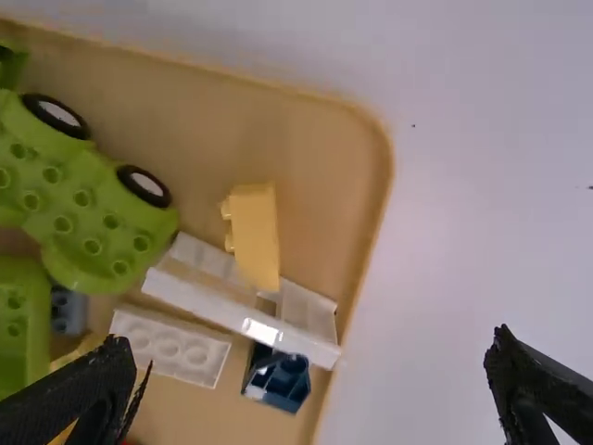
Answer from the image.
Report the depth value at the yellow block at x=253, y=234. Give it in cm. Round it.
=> Approx. 17 centimeters.
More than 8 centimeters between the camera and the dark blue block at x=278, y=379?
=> Yes.
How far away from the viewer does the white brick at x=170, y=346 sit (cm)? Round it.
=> Approx. 20 centimeters.
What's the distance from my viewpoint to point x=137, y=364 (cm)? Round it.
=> Approx. 9 centimeters.
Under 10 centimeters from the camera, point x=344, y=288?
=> No.
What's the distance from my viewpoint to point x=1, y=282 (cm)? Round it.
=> Approx. 15 centimeters.
